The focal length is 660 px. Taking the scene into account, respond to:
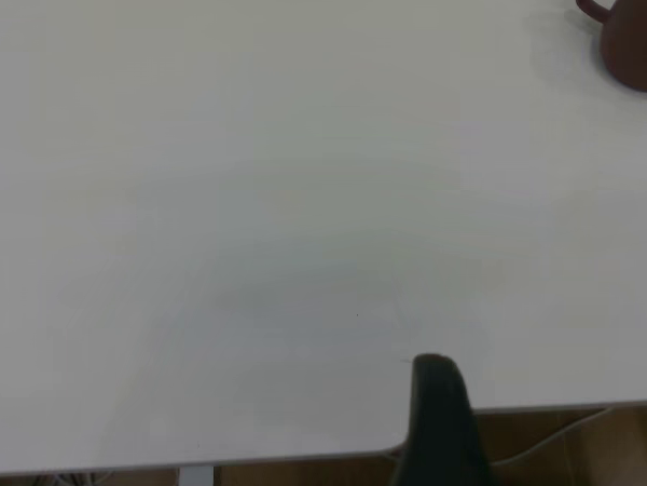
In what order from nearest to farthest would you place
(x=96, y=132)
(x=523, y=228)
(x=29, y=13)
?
(x=523, y=228) < (x=96, y=132) < (x=29, y=13)

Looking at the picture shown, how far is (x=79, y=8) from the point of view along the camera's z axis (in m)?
0.621

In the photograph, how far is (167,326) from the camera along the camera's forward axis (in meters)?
0.491

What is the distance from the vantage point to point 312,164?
548 mm

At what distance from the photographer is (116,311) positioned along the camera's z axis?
496 millimetres

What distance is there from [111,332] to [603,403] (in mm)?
356

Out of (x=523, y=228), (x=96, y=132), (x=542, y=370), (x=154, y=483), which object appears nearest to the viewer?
(x=542, y=370)

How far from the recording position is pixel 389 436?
0.316 ft

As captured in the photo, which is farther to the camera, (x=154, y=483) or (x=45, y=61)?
(x=154, y=483)

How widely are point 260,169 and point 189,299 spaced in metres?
0.125

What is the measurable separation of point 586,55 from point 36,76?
1.591 ft

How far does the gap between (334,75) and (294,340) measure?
0.245 metres

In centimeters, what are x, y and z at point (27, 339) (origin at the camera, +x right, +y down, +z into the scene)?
(-21.6, 7.1, 48.8)

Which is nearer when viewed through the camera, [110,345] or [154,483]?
[110,345]

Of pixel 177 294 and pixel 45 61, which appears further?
pixel 45 61

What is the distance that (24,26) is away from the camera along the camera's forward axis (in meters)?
0.613

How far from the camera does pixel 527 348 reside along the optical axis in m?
0.481

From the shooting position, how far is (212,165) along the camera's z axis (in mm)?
548

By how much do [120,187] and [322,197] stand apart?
0.165m

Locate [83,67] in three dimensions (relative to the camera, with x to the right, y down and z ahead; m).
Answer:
(-0.212, -0.155, 0.592)

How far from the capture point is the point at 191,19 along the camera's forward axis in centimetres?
61.4

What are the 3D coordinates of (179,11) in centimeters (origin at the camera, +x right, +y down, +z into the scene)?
(-13.3, -21.4, 61.9)

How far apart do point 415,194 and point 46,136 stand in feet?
1.023
